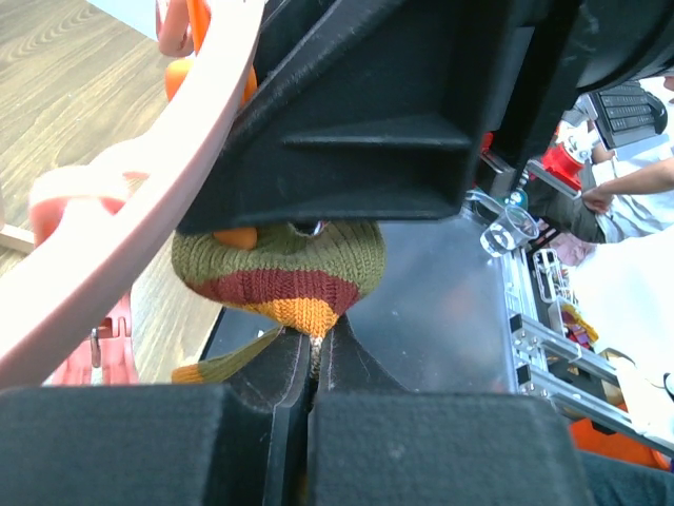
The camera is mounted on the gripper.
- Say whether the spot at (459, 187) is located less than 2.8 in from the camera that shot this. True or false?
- false
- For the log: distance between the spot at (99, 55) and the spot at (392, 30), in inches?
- Around 29.7 in, point to point.
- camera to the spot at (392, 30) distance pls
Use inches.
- It's about 3.5 in away.
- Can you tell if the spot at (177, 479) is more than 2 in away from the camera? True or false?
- false
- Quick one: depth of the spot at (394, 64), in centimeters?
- 9.5 cm or so.
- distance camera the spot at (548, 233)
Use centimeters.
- The depth is 178.9 cm.
